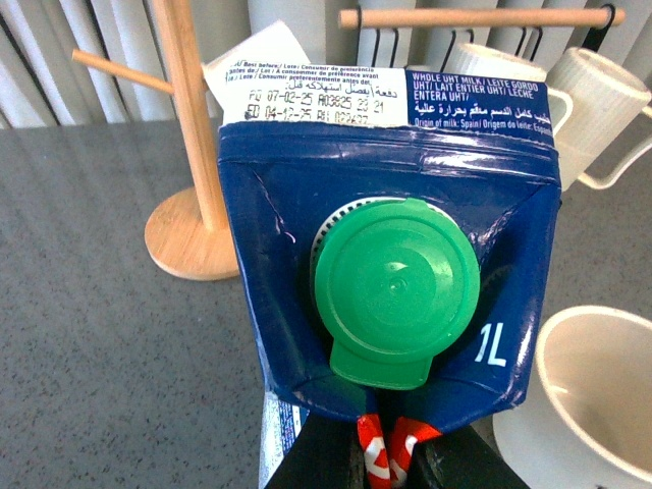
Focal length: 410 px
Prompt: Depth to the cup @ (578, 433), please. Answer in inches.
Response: 6.9 in.

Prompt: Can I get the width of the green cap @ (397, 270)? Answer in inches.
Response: 1.1 in.

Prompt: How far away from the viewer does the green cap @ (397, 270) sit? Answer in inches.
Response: 2.7 in.

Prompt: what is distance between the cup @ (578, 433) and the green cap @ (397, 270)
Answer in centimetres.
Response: 16.4 cm.

